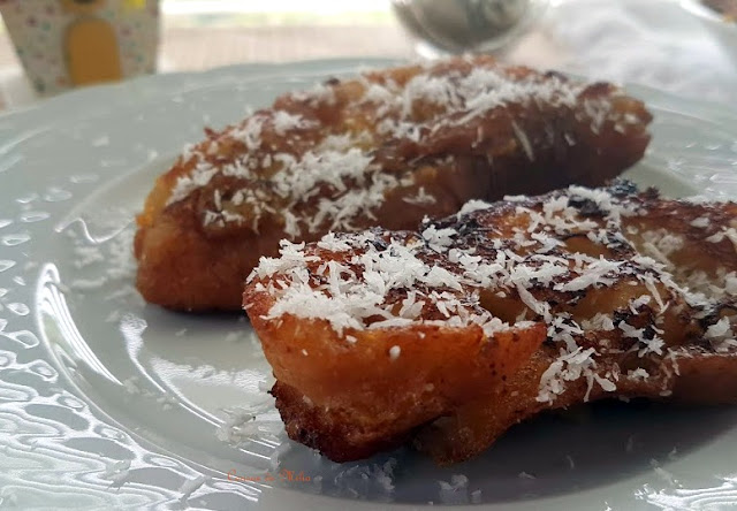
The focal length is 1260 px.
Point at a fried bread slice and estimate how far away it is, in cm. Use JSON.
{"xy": [373, 167], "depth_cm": 26.3}
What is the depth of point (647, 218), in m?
0.236
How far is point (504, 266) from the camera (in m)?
0.219
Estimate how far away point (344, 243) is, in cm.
22.3
